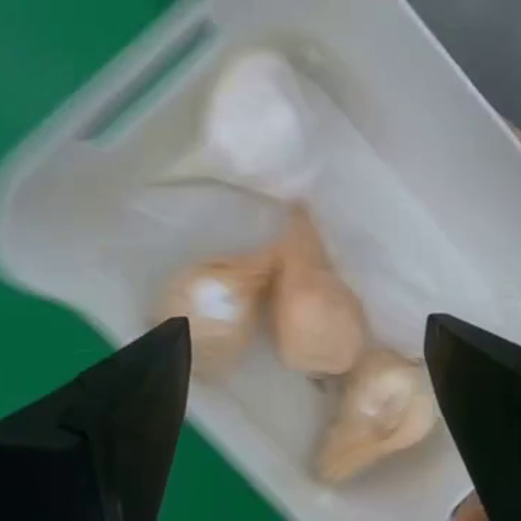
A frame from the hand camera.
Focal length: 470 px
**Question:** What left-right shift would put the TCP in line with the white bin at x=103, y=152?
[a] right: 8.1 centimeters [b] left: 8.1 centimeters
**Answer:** b

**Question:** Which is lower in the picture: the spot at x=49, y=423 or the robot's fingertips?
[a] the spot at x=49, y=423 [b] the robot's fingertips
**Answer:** a

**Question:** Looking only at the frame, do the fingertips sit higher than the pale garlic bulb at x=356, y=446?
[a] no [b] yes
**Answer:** b

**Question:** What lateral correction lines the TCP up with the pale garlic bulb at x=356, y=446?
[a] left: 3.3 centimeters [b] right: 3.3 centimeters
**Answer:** b

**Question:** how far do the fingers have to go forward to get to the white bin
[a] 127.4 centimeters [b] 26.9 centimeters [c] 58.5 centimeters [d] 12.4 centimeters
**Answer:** d

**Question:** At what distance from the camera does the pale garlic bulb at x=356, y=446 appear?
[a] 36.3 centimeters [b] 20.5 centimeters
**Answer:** b

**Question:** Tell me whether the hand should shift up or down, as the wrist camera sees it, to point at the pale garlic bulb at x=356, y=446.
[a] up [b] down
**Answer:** b

